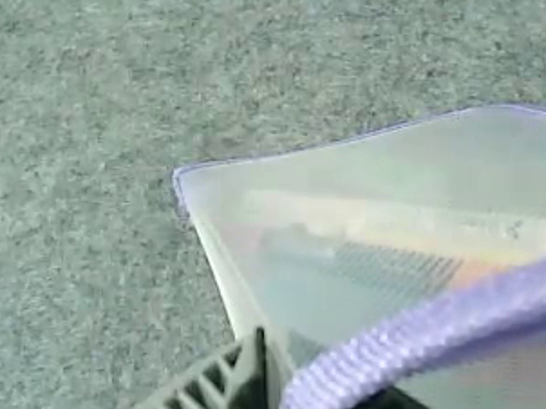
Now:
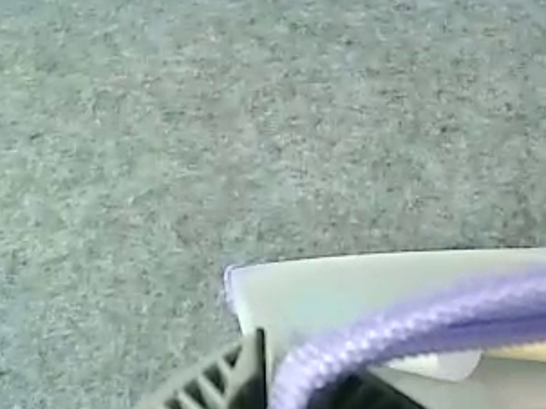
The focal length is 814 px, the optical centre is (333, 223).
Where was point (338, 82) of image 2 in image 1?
[316, 28]
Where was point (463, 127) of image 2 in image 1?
[451, 70]
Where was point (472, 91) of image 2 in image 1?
[459, 31]
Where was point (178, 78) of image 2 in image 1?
[145, 33]
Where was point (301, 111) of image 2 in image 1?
[277, 61]
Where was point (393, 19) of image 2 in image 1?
out of view
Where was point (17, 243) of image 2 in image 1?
out of view
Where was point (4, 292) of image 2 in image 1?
out of view
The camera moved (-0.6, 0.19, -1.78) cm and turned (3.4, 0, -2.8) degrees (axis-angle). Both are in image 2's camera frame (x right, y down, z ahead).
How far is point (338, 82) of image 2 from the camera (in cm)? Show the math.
In image 1: (316, 28)
Lens distortion: small
Corrected for the turn = (316, 28) rotated by (-3.4, 0, 2.8) degrees = (324, 78)
Shift in x = 324 - 338 = -14 px
Pixels from centre = 324 - 333 = -9 px
Depth = (focal length * move right - pixels from centre * move ahead) / shift = (814 * (-0.6) - (-9) * (-1.78)) / (-14) = (-488.4 - 16.02) / (-14) = -504.42 / (-14) = 36.0 cm
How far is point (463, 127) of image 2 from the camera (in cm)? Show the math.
In image 1: (451, 70)
Lens distortion: small
Corrected for the turn = (451, 70) rotated by (-3.4, 0, 2.8) degrees = (456, 125)
Shift in x = 456 - 463 = -7 px, too small to triangulate
Depth ≈ 34.2 cm
